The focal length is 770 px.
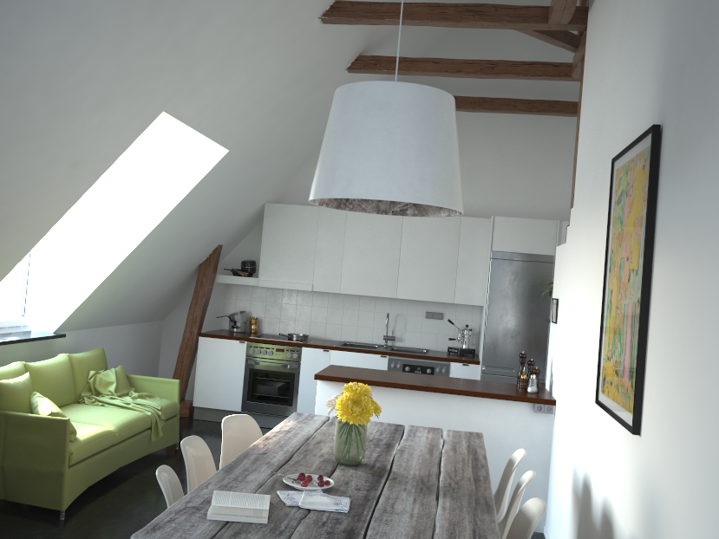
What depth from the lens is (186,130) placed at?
18.0ft

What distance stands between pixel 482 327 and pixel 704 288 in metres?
5.52

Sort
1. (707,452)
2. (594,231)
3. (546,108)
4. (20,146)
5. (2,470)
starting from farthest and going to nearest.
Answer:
(546,108), (2,470), (594,231), (20,146), (707,452)

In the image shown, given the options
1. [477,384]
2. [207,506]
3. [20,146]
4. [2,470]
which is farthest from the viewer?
[477,384]

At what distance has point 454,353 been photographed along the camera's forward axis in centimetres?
816

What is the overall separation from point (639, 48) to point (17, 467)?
4.24 m

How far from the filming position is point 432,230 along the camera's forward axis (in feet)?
26.4

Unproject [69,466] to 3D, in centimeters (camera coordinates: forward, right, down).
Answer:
(479, -182, 124)

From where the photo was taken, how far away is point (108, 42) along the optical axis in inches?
150

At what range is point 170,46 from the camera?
14.1 feet

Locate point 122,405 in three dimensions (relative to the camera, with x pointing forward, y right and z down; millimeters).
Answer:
(6087, -1890, 1083)

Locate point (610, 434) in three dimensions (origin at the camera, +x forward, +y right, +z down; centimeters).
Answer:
(348, 111, 74)

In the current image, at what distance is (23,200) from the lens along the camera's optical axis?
4380 millimetres

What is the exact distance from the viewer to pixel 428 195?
3.17 meters

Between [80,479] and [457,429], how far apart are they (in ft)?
8.37

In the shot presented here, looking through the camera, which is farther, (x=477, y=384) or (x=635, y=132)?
(x=477, y=384)

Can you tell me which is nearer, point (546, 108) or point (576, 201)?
point (576, 201)

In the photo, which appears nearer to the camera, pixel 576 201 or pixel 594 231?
pixel 594 231

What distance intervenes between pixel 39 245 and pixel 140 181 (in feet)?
3.45

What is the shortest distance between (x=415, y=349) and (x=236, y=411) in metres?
2.04

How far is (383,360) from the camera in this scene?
25.6 feet

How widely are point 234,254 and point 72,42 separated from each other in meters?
5.27

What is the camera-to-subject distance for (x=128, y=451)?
18.8 ft
